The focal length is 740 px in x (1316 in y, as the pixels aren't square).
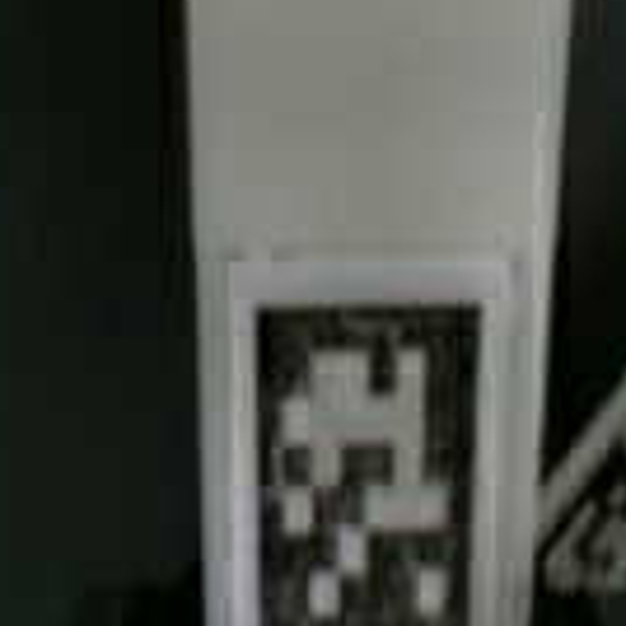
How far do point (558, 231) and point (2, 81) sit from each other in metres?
0.089

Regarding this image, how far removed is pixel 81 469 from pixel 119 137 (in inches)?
1.33

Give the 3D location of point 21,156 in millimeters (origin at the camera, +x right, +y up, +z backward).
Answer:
(-46, 14, -116)

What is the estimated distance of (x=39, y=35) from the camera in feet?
0.368

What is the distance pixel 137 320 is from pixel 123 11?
0.028 m

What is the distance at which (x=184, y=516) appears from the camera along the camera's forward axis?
13.0 cm

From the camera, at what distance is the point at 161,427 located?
0.126m

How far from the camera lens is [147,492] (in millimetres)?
129

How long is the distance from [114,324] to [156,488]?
0.71 inches

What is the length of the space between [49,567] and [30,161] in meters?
0.041

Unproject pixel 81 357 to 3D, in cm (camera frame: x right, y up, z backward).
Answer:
(-3.8, -0.4, -12.3)

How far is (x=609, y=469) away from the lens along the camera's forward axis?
11.6 cm

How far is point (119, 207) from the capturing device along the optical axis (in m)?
0.118

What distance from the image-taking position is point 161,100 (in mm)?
115

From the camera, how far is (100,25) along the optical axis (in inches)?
4.42

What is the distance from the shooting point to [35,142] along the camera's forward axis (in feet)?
0.379

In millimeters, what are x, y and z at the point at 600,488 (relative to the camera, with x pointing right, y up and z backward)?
(45, -15, -116)
